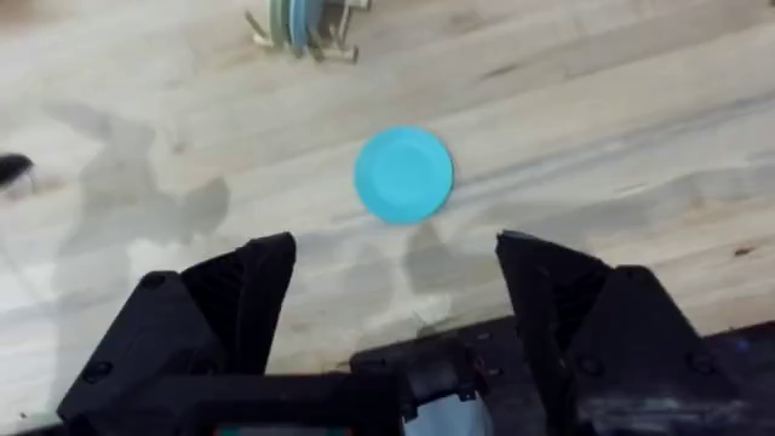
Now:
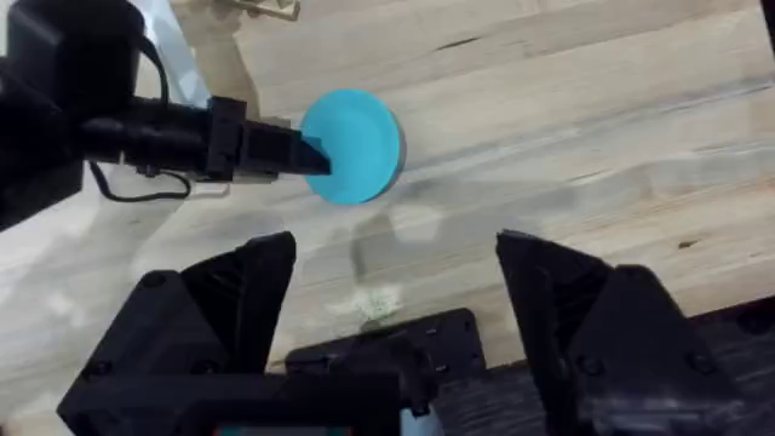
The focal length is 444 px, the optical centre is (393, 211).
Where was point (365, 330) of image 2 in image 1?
[421, 334]
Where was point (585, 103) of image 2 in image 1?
[628, 118]
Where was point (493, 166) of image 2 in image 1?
[538, 181]
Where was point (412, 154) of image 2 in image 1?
[461, 174]
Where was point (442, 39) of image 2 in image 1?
[486, 68]
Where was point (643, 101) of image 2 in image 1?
[688, 112]
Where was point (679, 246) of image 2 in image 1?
[736, 254]
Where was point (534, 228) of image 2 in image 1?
[579, 238]
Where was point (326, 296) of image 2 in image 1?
[386, 304]
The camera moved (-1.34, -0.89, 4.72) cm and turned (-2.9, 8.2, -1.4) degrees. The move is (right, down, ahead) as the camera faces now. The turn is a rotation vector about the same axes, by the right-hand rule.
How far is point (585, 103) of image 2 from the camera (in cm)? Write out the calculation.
In image 1: (628, 118)
Lens distortion: small
Without the rotation = (628, 118) rotated by (2.9, -8.2, 1.4) degrees = (556, 106)
Disparity in x = 556 - 585 = -29 px
Pixels from centre = 556 - 393 = 163 px
Depth = (focal length * move right - pixels from centre * move ahead) / disparity = (444 * (-1.34) - 163 * 4.72) / (-29) = (-594.96 - 769.36) / (-29) = -1364.32 / (-29) = 47.0 cm
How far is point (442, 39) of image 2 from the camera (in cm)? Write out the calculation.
In image 1: (486, 68)
Lens distortion: small
Without the rotation = (486, 68) rotated by (2.9, -8.2, 1.4) degrees = (426, 47)
Disparity in x = 426 - 442 = -16 px
Pixels from centre = 426 - 393 = 33 px
Depth = (focal length * move right - pixels from centre * move ahead) / disparity = (444 * (-1.34) - 33 * 4.72) / (-16) = (-594.96 - 155.76) / (-16) = -750.72 / (-16) = 46.9 cm
